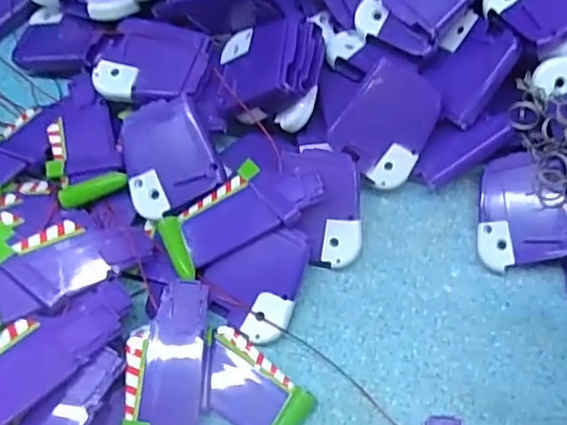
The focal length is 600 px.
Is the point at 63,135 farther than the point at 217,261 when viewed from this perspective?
Yes

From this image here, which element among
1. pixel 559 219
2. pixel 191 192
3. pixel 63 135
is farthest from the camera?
pixel 63 135

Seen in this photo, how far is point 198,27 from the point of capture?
36.2cm

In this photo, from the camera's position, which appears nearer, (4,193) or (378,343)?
(378,343)

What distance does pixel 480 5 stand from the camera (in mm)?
326

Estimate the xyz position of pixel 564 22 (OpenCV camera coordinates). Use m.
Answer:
(0.146, -0.099, 0.294)

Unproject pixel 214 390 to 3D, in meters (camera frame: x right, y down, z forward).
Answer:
(-0.035, 0.092, 0.317)

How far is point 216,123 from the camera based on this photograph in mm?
353

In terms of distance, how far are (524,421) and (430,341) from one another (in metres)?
0.061

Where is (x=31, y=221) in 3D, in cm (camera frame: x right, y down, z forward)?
(-13.0, 0.5, 33.2)

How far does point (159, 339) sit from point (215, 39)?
177mm

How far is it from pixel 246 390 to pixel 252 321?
3.5 centimetres

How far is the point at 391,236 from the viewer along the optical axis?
0.340 m

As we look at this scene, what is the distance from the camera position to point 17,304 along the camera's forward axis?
0.301 meters

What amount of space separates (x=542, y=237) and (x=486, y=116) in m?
0.073

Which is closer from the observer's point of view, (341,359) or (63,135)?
(341,359)

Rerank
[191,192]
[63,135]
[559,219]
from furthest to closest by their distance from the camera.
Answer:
1. [63,135]
2. [191,192]
3. [559,219]

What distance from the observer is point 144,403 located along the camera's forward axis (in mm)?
302

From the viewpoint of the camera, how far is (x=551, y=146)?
0.300 meters

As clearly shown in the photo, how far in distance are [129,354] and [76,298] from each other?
0.129ft

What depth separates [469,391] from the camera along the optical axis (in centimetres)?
30.2

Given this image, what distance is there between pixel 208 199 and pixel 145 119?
0.060 metres

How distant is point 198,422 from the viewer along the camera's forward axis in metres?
0.309
